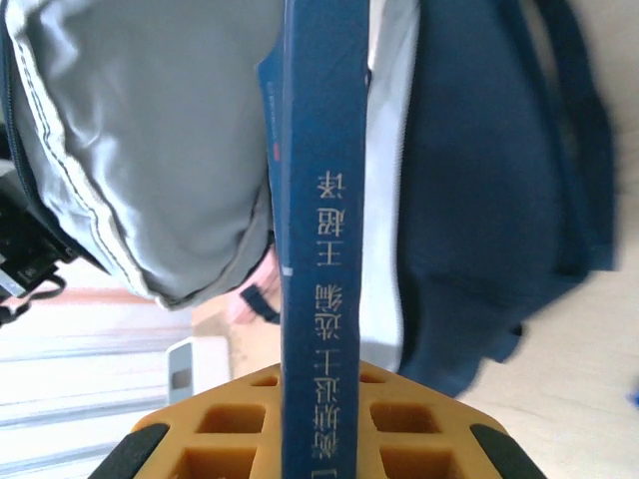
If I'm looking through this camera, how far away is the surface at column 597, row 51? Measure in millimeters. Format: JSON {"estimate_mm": 226}
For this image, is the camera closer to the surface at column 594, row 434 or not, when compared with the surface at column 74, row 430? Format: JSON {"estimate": true}
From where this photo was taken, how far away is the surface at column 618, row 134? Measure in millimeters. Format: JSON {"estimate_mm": 214}
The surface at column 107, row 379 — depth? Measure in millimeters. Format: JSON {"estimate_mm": 748}
